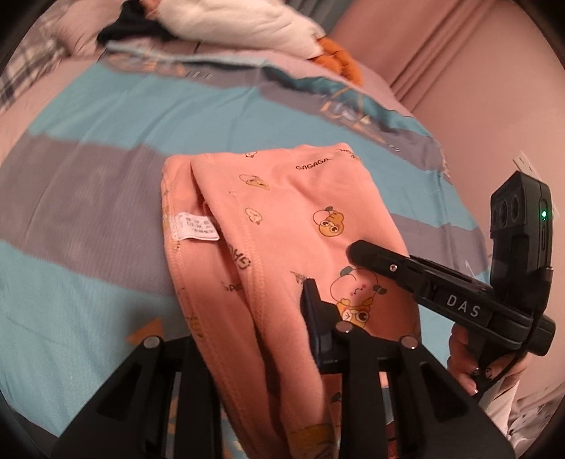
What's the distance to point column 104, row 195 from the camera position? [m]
0.166 metres
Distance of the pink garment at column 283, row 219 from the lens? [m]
0.156 metres
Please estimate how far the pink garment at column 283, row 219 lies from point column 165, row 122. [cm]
24.1 centimetres
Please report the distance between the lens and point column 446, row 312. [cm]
7.7 centimetres
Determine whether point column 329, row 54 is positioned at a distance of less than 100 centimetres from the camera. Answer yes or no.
Yes
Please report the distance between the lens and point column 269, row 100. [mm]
405 millimetres
